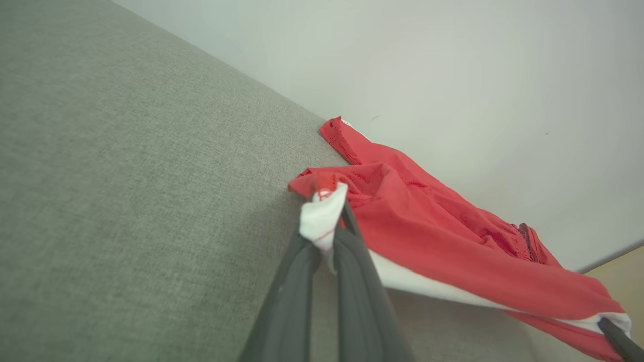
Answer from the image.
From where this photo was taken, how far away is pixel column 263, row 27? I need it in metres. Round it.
Approximately 0.42 m
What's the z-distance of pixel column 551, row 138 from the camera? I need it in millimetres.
Approximately 575 mm
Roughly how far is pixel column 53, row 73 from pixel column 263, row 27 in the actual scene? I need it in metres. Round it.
Approximately 0.35 m
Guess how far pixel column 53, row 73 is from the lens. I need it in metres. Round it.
Approximately 0.15 m
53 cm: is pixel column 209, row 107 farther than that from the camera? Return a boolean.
False
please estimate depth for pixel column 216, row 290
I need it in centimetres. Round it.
Approximately 13 cm
